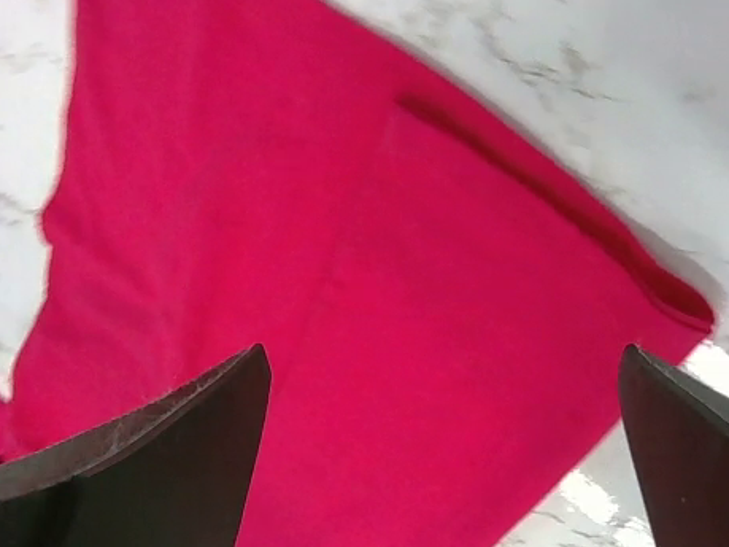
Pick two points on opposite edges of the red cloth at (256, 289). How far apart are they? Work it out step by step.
True span ≈ 31.5 cm
Opposite edges: (68, 114), (510, 525)
Apparent span = √((510 - 68)² + (525 - 114)²) = 604 px
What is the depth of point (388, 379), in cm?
28.7
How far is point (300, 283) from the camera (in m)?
0.294
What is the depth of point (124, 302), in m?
0.370
